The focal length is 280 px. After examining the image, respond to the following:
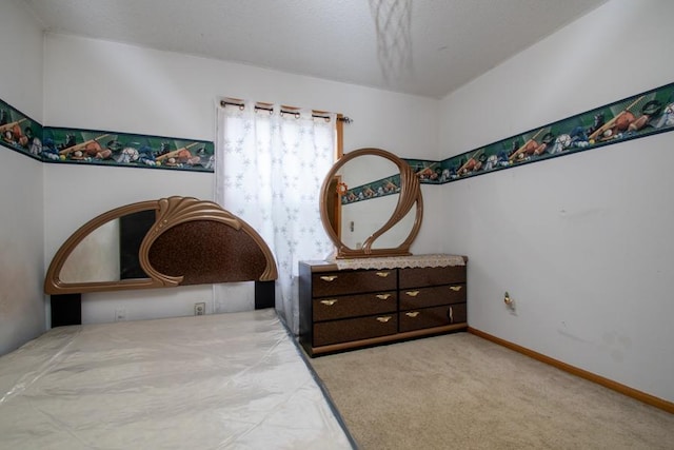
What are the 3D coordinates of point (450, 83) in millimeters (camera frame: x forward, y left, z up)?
(2725, -1105, 1377)

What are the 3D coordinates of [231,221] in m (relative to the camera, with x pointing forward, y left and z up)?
(2.13, 0.81, 0.02)

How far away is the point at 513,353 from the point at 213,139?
9.59 feet

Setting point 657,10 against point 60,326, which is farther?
point 60,326

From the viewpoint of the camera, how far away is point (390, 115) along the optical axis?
2.85m

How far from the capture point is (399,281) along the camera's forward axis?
94.9 inches

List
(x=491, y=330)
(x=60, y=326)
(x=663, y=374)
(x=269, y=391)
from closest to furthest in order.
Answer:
(x=269, y=391) → (x=663, y=374) → (x=60, y=326) → (x=491, y=330)

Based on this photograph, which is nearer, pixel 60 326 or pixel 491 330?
pixel 60 326

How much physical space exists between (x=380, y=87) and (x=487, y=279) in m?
2.08

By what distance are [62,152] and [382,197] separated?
2.51 metres

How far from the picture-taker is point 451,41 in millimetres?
2078

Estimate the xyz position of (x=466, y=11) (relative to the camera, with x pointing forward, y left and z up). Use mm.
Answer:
(1771, -818, 1356)

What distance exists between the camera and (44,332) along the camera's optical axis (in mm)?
1830

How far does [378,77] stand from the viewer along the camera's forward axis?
258cm

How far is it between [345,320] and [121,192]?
1.93 metres

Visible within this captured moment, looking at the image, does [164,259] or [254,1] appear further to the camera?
[164,259]

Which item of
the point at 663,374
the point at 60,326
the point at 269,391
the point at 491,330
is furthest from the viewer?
the point at 491,330

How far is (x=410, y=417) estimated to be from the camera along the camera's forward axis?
1.45 m

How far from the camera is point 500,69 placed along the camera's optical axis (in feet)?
7.84

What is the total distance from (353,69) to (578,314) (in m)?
2.49

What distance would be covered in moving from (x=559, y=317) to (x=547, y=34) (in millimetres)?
2017

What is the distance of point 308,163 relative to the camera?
249cm

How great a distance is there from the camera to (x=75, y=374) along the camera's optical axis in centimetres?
120
